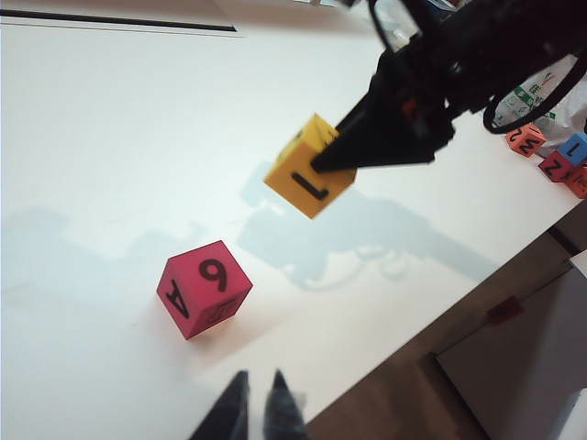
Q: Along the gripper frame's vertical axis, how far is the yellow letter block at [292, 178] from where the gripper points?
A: Down by 0.040 m.
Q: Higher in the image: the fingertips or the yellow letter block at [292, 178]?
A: The yellow letter block at [292, 178].
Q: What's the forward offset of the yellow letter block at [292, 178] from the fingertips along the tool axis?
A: 0.215 m.
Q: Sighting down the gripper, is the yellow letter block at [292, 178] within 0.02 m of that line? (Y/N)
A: N.
